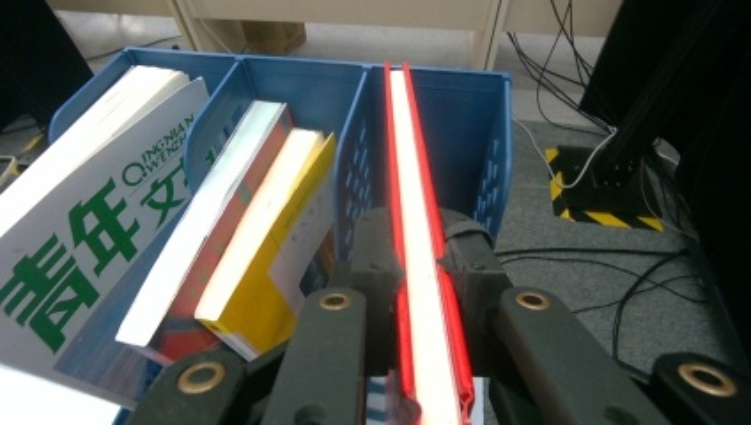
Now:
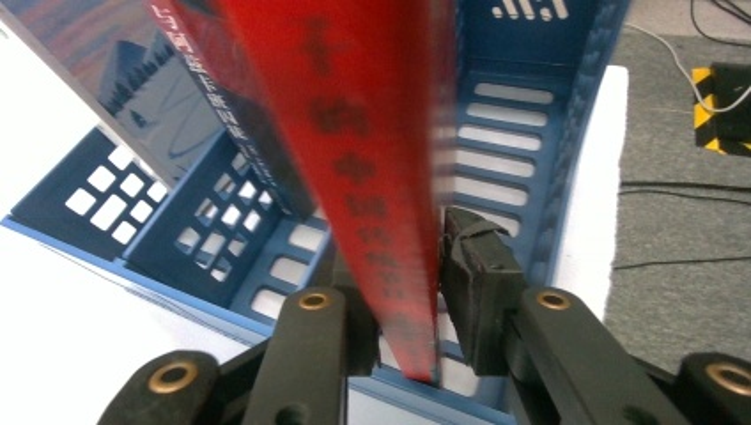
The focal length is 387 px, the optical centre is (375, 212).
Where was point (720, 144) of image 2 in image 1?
[570, 213]
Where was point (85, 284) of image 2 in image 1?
out of view
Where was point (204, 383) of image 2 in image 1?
on the gripper
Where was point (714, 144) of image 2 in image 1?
[566, 213]
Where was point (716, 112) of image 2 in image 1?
[565, 187]
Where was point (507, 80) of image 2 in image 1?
hidden
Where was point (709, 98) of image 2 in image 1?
[559, 175]
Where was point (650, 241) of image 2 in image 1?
hidden
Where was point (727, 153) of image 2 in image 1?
[575, 220]
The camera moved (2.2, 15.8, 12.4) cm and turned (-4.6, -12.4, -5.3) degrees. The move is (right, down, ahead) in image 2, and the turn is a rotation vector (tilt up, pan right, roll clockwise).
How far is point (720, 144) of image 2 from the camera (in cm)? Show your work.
Same point in image 1: (570, 213)
Lens distortion: small
With the camera's turn undone = (570, 213) rotated by (4.6, 12.4, 5.3) degrees = (691, 205)
Shift in y = 205 − 144 = 61 px
Pixels from centre = 205 − 212 = -7 px
Depth = (focal length × move down − pixels from centre × move ahead) / shift = (387 × 15.8 − (-7) × 12.4) / 61 = (6114.6 − (-86.8)) / 61 = 6201.4 / 61 = 101.7 cm
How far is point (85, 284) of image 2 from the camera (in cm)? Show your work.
Same point in image 1: out of view, so can't triangulate
Depth by eye ≈ 27.1 cm
